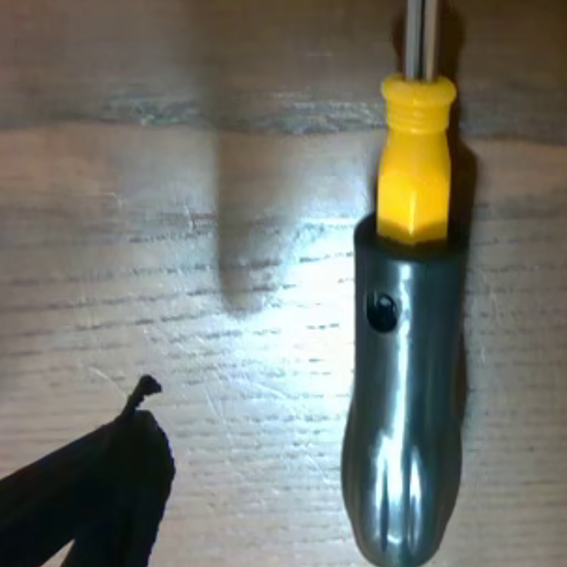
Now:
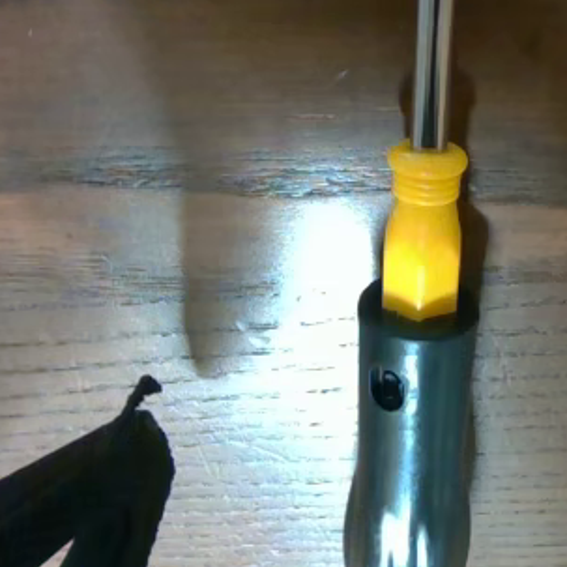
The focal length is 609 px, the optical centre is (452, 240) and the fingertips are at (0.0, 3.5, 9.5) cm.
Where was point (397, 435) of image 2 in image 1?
[391, 356]
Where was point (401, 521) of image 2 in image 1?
[395, 446]
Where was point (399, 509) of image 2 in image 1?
[393, 432]
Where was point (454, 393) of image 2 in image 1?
[445, 320]
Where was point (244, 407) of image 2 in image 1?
[246, 343]
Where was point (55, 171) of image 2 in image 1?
[67, 108]
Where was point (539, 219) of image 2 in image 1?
[526, 156]
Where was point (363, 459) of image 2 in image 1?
[360, 385]
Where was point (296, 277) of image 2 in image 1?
[296, 213]
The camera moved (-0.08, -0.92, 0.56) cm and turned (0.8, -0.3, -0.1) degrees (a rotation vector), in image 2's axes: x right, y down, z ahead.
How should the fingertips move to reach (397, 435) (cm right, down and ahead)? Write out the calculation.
Same point in image 1: (391, 356)
Lens distortion: small
Without the rotation = (391, 356) rotated by (-0.8, 0.3, 0.1) degrees = (394, 365)
Shift in y = 365 - 435 = -70 px
Pixels from centre = 365 - 240 = 125 px
Depth = (focal length * move down - pixels from centre * move ahead) / shift = (609 * (-0.92) - 125 * 0.56) / (-70) = (-560.28 - 70) / (-70) = -630.28 / (-70) = 9.0 cm
Right of the camera = (x - centre x) * depth / focal length = (397 - 452) * 9.0 / 609 = -0.8 cm
Down from the camera = (y - centre y) * depth / focal length = (435 - 240) * 9.0 / 609 = 2.9 cm
Offset = (right, down, depth) - fingertips = (-0.8, 2.9, 9.0) - (0.0, 3.5, 9.5) = (-0.8, -0.6, -0.5) cm
Is that point where the fingertips would close? yes
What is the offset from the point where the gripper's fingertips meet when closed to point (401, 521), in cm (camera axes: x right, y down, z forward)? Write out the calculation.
Same point in image 1: (395, 446)
Lens distortion: small
Without the rotation = (395, 446) rotated by (-0.8, 0.3, 0.1) degrees = (398, 455)
Shift in y = 455 - 521 = -66 px
Pixels from centre = 455 - 240 = 215 px
Depth = (focal length * move down - pixels from centre * move ahead) / shift = (609 * (-0.92) - 215 * 0.56) / (-66) = (-560.28 - 120.4) / (-66) = -680.68 / (-66) = 10.3 cm
Right of the camera = (x - centre x) * depth / focal length = (401 - 452) * 10.3 / 609 = -0.9 cm
Down from the camera = (y - centre y) * depth / focal length = (521 - 240) * 10.3 / 609 = 4.8 cm
Offset = (right, down, depth) - fingertips = (-0.9, 4.8, 10.3) - (0.0, 3.5, 9.5) = (-0.9, 1.3, 0.8) cm
Is that point where the fingertips would close? maybe
